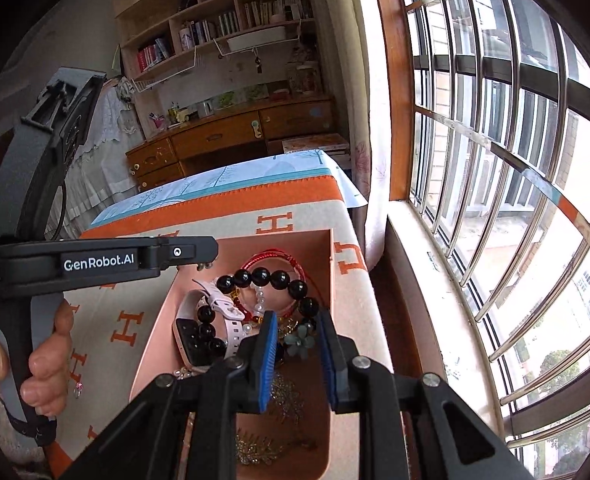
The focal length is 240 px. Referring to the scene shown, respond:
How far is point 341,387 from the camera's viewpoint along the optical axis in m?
0.07

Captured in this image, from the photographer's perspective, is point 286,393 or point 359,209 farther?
point 359,209

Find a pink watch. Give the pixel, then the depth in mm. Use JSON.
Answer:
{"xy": [190, 343], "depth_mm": 152}

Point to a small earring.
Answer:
(78,389)

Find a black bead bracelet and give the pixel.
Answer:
(271, 278)

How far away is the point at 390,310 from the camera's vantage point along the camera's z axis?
0.81 metres

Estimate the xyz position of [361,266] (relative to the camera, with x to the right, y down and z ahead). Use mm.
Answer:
(63, 25, 214)

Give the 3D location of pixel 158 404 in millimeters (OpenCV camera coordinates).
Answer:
(-42, 49, 49)

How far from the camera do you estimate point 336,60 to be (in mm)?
798

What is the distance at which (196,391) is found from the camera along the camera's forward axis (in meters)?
0.06

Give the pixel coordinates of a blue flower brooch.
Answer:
(301, 339)

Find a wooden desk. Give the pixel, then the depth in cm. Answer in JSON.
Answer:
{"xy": [227, 135], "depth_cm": 103.1}

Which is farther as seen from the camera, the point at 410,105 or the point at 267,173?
the point at 410,105

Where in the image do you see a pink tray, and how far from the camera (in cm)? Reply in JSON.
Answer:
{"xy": [319, 258], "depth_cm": 19.3}

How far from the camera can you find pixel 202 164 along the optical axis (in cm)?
120.8

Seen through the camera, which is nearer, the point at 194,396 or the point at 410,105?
the point at 194,396

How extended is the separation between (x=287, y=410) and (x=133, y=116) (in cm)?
174.9

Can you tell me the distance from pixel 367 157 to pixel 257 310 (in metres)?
0.60

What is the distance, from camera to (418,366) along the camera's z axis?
0.60 meters

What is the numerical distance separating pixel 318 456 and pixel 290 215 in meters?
0.26

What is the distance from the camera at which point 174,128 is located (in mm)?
1137

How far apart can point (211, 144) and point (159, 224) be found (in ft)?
2.81

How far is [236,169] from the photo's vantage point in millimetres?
480
